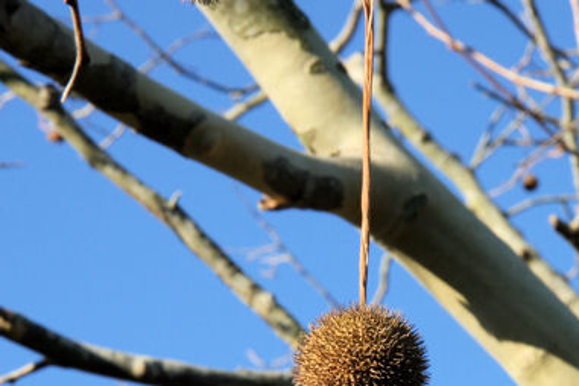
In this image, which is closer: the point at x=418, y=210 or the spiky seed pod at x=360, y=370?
spiky seed pod at x=360, y=370
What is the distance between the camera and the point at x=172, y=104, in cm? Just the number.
37.6
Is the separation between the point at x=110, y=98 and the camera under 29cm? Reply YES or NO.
NO
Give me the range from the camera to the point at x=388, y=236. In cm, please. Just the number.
40.6
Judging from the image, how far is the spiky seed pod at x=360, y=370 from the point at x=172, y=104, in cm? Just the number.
9.9
